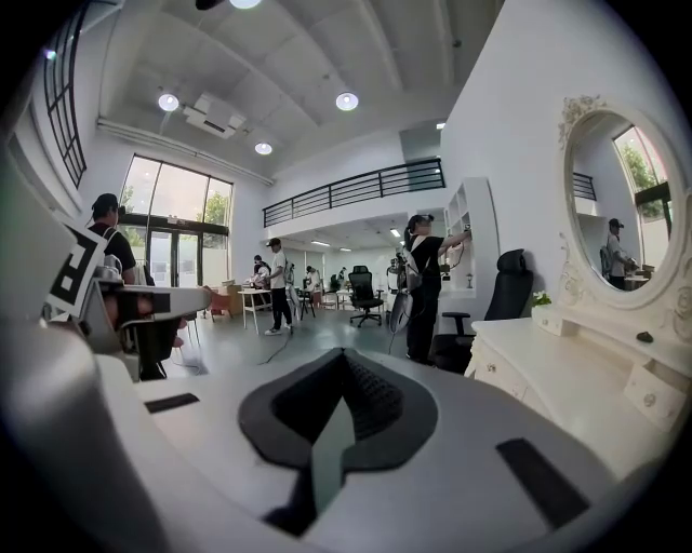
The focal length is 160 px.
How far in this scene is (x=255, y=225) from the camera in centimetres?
541.2

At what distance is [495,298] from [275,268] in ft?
9.281

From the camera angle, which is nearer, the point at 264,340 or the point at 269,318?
the point at 264,340

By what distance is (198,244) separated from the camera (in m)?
3.903

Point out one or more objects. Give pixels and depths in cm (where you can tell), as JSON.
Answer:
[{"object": "standing person", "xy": [426, 282], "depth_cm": 139.6}, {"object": "black office chair", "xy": [505, 283]}]

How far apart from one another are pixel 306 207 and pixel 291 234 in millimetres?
1050

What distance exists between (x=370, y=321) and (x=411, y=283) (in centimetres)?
191.9

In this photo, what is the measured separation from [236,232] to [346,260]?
13.411 ft

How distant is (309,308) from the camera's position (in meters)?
4.190

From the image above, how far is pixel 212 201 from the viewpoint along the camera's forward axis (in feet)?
13.792

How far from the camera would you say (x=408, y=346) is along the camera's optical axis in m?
1.624

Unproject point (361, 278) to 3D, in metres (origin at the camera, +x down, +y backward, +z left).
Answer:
(0.152, -3.212, -0.312)

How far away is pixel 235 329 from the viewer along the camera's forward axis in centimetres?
269.5

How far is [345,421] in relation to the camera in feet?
2.776

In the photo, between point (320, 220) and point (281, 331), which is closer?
point (281, 331)

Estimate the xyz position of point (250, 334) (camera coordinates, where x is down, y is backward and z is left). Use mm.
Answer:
(1125, -2521, 1679)

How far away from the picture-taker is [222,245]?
4592mm

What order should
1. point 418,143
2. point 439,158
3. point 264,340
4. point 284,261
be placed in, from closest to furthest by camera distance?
point 264,340 → point 284,261 → point 439,158 → point 418,143
